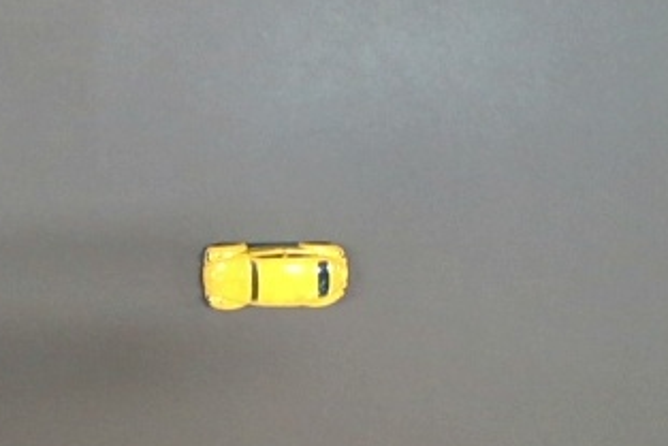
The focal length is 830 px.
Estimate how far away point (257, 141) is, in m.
0.620
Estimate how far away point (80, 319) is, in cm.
63.0
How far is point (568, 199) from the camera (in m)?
0.623
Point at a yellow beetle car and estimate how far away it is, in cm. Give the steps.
Position in the image: (276, 276)
Edge pixels: (201, 278), (348, 274)
Apparent size = sqrt((348 - 201)**2 + (278 - 274)**2) = 147 px
Physical size ~ 10.9 cm
Distance from the camera = focal length * physical size / apparent size = 830 * 10.9 / 147 = 61.5 cm
